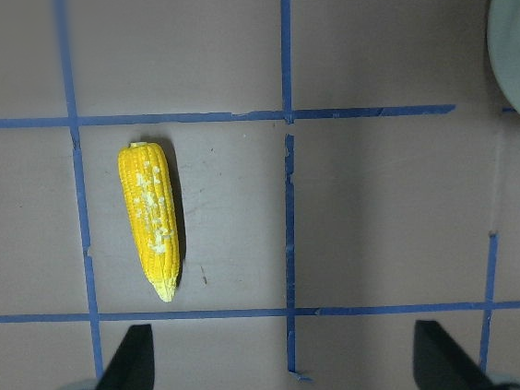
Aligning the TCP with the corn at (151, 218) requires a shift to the left.
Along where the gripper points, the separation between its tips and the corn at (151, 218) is 0.300 m.
